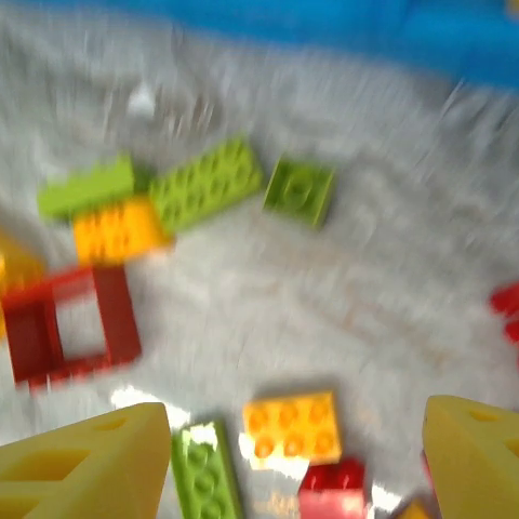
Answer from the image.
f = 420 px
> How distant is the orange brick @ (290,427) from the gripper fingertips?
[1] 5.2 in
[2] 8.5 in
1
